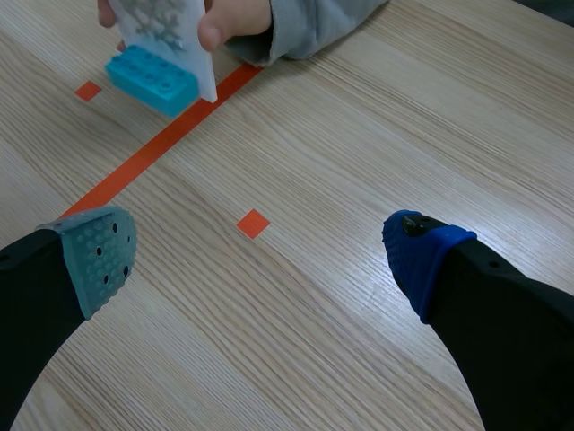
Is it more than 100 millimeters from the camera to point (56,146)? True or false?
True.
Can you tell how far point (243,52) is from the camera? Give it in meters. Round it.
~0.35 meters.
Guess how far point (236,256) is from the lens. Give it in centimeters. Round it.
~28 centimeters.
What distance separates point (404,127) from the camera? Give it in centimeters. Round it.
~33 centimeters.
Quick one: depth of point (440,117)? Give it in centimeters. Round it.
~34 centimeters.
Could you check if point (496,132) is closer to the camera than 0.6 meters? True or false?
True.
